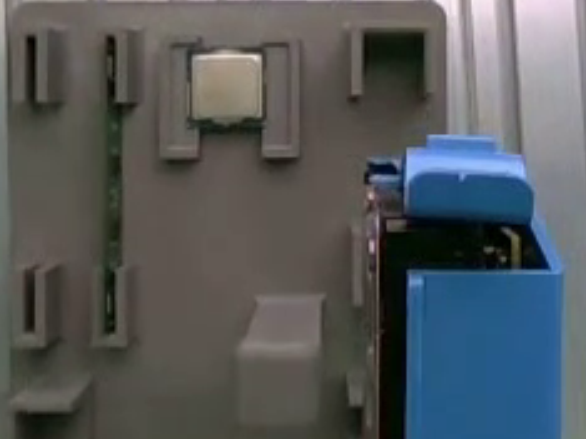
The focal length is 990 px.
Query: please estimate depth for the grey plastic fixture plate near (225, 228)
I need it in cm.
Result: It's 46.1 cm away.
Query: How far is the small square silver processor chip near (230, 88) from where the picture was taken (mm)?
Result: Estimated at 451 mm.
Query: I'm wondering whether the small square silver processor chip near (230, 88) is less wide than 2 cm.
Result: No
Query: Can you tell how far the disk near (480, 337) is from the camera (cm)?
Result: It's about 12.3 cm away.
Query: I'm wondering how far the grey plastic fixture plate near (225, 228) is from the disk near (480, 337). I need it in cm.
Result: Somewhere around 35.0 cm.
